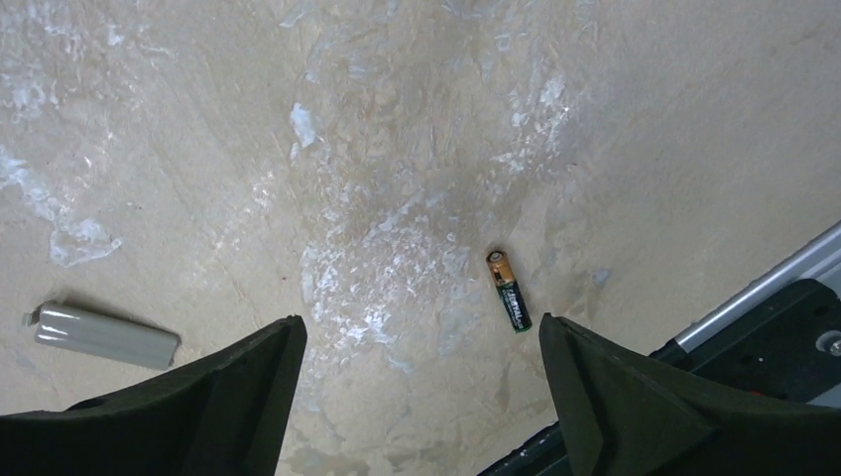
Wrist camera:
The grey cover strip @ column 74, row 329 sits 16.6 centimeters from the gripper's fingertips.
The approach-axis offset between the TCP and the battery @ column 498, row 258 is 4.6 centimeters.
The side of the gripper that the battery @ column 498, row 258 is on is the right.
